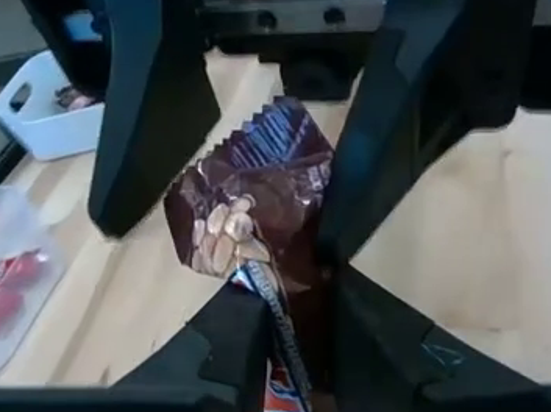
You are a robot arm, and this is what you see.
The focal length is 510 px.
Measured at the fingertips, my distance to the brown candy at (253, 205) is 2.4 cm.
